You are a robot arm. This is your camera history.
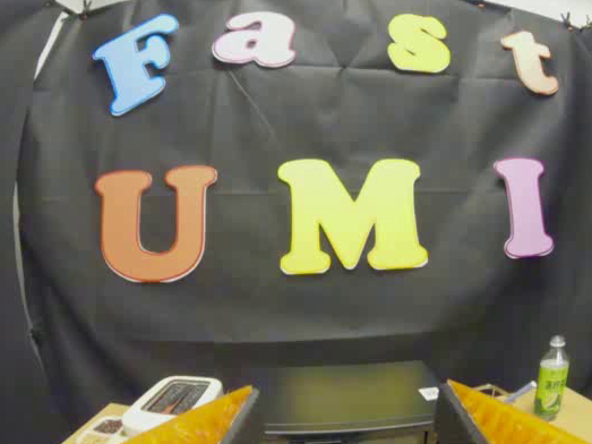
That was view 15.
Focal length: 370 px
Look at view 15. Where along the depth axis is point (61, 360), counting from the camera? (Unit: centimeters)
Point (61, 360) sits about 74.6 centimeters away.
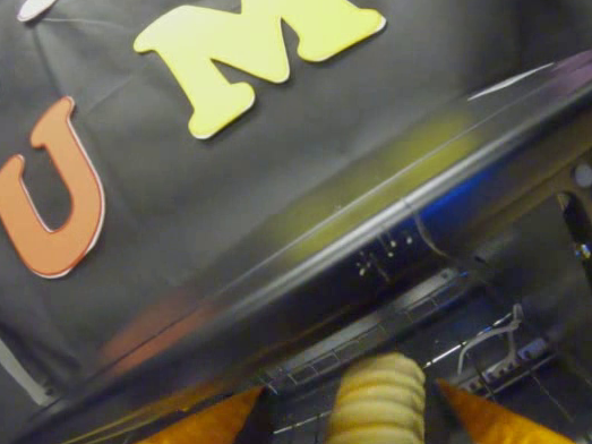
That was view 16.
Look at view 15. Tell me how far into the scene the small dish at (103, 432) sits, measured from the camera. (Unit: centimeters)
The camera is 53.0 centimeters from the small dish at (103, 432).
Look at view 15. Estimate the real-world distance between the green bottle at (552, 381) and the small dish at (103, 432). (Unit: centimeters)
They're about 86.1 centimeters apart.
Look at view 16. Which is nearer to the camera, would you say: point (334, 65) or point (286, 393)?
Should be point (286, 393).
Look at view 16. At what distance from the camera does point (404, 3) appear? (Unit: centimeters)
I'd estimate 44.1 centimeters.
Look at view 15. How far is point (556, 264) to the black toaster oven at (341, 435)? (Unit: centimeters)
Roughly 80.6 centimeters.
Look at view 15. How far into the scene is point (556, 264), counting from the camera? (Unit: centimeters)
80.1 centimeters, roughly.
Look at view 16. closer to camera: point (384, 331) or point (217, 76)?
That would be point (384, 331).
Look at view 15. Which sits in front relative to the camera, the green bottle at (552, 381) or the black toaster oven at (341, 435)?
It looks like the black toaster oven is nearer.
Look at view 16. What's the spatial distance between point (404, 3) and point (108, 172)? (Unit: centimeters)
Around 52.7 centimeters.
